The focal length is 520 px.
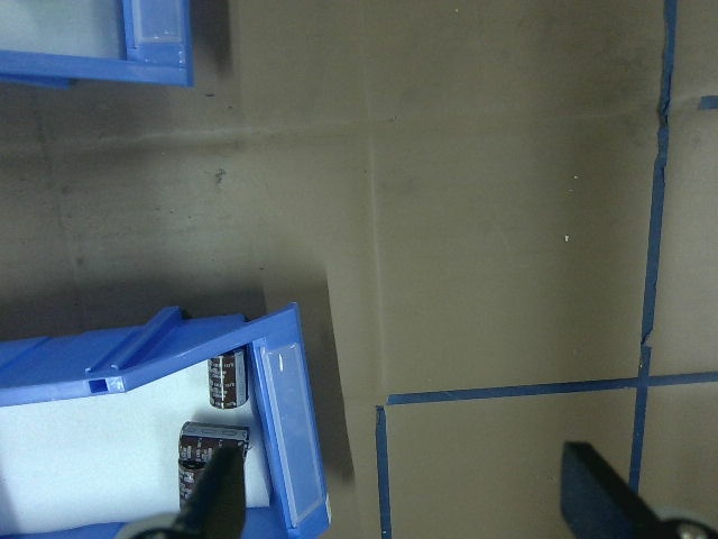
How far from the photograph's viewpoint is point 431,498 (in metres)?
0.494

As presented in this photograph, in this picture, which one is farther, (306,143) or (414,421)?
(414,421)

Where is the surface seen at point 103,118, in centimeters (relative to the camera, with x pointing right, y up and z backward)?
(-20.2, 11.7, -40.2)

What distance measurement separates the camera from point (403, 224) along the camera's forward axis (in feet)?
1.401

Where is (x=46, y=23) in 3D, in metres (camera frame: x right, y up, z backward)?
(-0.221, 0.171, -0.359)

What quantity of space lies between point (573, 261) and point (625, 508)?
0.354m

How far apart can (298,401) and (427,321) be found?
0.130 meters

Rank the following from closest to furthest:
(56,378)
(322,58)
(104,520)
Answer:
(56,378) < (322,58) < (104,520)

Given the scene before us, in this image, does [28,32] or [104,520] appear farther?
[104,520]

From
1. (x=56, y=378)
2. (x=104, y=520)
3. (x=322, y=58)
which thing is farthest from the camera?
(x=104, y=520)

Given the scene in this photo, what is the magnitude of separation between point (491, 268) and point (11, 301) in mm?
407

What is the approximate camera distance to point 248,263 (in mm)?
433

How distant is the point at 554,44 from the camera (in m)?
0.395

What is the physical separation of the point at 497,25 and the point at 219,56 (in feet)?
0.694

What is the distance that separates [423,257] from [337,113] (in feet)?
0.444

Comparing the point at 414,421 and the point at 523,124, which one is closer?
the point at 523,124

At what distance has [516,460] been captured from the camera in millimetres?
486

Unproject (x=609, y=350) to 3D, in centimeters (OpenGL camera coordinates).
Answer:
(21.8, -7.3, -45.9)

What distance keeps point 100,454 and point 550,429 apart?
40.1 centimetres

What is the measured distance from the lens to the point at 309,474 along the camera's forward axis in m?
0.405

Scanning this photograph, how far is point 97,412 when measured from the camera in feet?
1.442

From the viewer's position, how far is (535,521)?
503mm

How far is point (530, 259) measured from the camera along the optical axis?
437 mm
